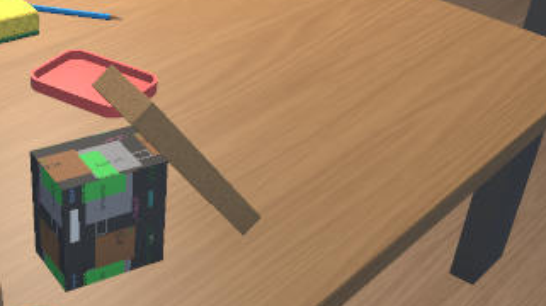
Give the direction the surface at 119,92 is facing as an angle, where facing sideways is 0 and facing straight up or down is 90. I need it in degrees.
approx. 51°
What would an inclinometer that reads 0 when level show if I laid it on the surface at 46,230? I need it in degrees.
approx. 90°
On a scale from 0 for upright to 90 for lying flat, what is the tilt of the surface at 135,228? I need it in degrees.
approx. 0°
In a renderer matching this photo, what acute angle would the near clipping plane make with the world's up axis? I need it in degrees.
approx. 32°
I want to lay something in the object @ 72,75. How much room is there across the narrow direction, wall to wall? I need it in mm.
approx. 85 mm
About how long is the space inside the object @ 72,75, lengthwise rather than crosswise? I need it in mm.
approx. 119 mm
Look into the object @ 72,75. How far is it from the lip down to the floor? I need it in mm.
approx. 11 mm
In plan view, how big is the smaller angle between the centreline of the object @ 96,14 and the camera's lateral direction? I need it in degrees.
approx. 5°
